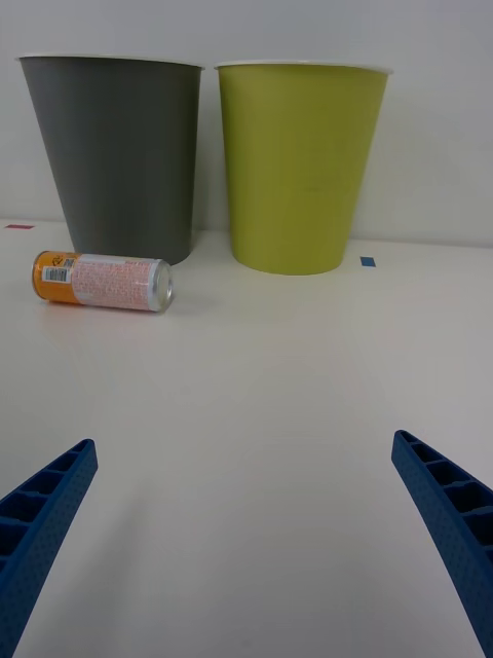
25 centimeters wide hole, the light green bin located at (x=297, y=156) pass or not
Yes
